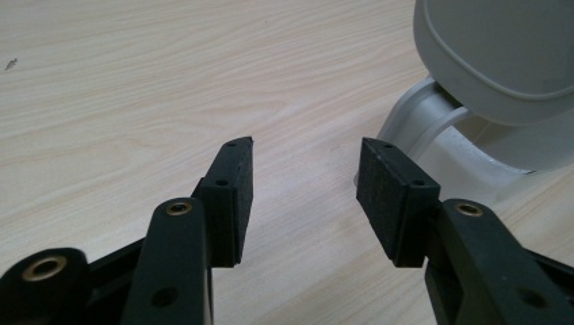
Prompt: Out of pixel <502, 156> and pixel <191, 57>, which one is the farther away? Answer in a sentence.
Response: For pixel <502, 156> versus pixel <191, 57>, the deeper object is pixel <191, 57>.

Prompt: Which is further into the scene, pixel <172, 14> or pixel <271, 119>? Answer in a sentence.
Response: Measured from the camera, the farther of pixel <172, 14> and pixel <271, 119> is pixel <172, 14>.

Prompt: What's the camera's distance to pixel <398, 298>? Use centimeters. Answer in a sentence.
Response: Relative to the camera, pixel <398, 298> sits at a depth of 15.8 cm.

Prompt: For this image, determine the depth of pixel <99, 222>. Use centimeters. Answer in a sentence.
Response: Seen from the camera, pixel <99, 222> lies at a depth of 17.1 cm.

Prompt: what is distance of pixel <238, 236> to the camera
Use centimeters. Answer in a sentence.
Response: By my estimate, pixel <238, 236> is 8.5 cm from the camera.

